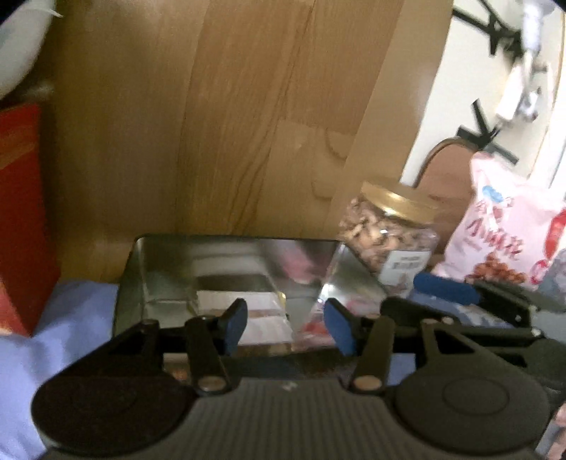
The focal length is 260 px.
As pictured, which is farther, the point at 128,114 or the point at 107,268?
the point at 107,268

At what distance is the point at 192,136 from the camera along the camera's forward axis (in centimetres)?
22.5

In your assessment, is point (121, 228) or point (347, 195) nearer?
point (121, 228)

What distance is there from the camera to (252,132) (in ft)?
0.783

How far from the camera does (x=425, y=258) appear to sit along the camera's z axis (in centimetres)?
26.4

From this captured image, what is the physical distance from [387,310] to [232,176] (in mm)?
196

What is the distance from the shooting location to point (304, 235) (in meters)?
0.335

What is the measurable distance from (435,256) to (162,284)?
395mm

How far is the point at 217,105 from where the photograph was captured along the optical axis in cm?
21.3

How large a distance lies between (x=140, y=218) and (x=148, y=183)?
43 mm

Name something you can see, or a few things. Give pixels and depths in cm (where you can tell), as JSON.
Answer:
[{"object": "open metal tin", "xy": [159, 269], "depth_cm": 22.0}, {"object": "pink snack bag", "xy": [509, 230], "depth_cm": 27.6}, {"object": "blue cloth", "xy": [42, 336]}]

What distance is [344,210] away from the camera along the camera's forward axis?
1.071 feet

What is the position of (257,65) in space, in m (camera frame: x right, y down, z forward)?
(-0.028, -0.159, 0.198)

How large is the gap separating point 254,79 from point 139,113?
0.364ft

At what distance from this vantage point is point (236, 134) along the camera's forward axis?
236 mm

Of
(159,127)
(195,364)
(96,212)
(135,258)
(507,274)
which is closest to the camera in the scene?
(195,364)

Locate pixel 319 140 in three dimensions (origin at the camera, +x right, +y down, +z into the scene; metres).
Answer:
(0.031, -0.107, 0.261)

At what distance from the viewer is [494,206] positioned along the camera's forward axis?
0.287 m
